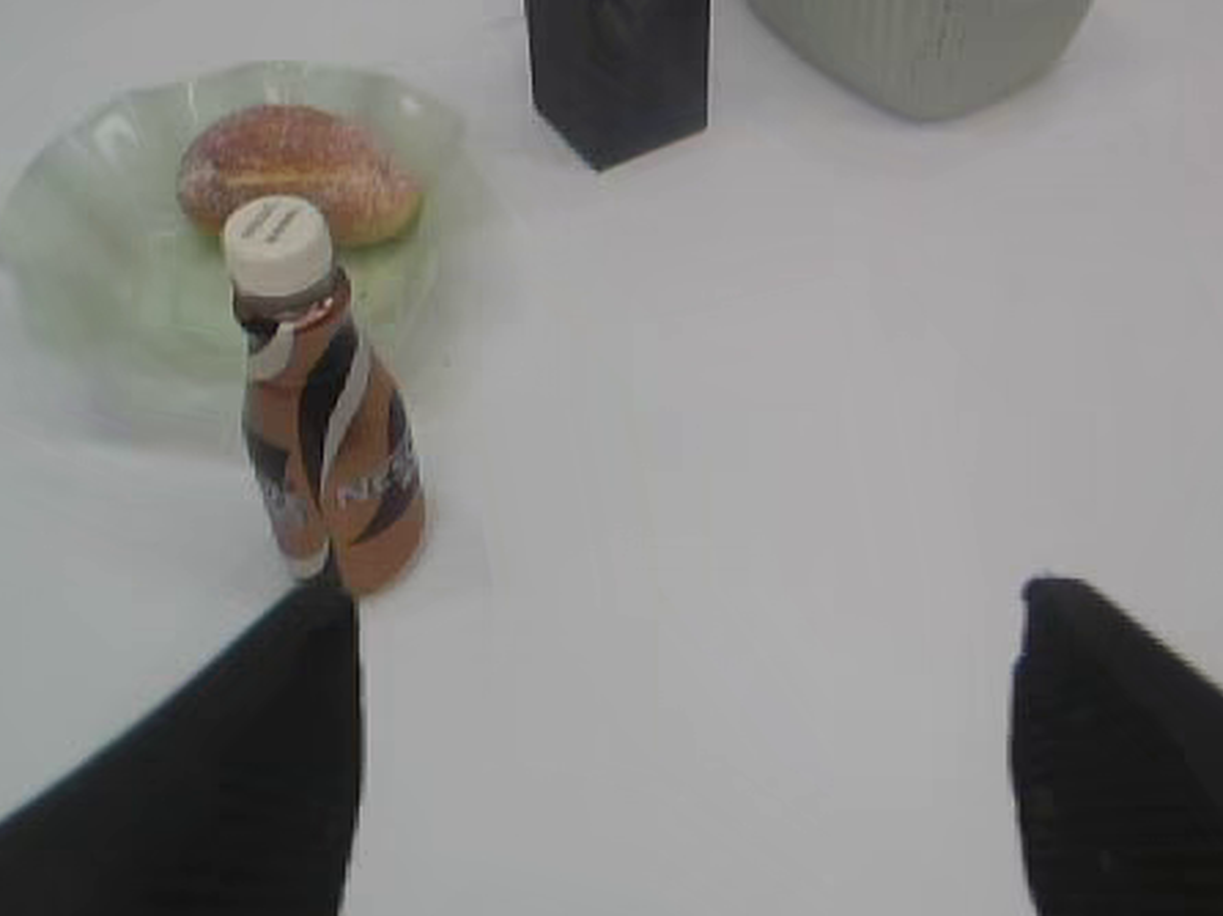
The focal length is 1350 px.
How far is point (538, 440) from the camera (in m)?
0.576
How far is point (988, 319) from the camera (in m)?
0.627
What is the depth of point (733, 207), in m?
0.686
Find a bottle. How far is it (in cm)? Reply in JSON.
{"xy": [330, 429], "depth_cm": 46.0}
